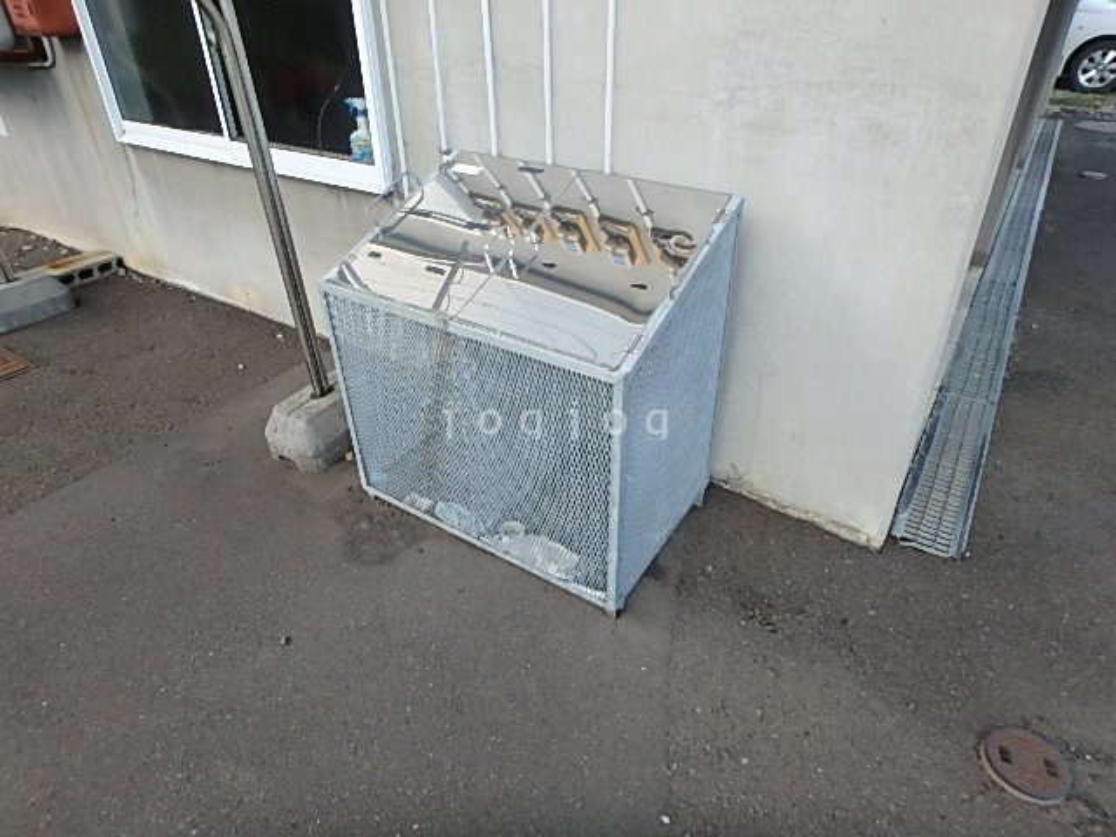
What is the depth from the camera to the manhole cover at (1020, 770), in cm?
152.0
